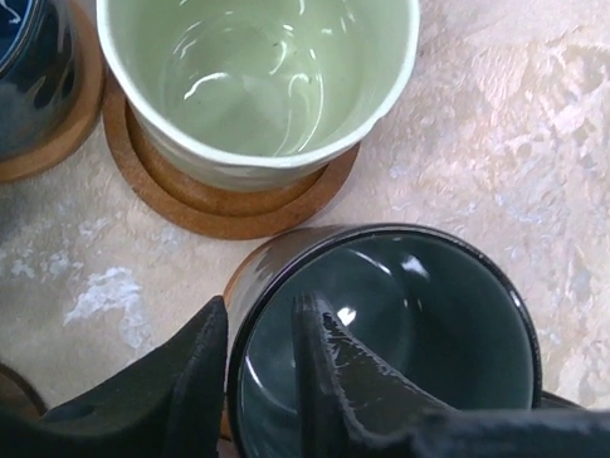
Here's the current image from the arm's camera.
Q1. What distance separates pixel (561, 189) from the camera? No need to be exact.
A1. 0.27 metres

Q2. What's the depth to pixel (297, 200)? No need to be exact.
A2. 0.23 metres

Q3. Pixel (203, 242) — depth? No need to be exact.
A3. 0.23 metres

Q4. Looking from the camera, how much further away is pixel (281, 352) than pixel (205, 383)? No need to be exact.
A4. 0.11 metres

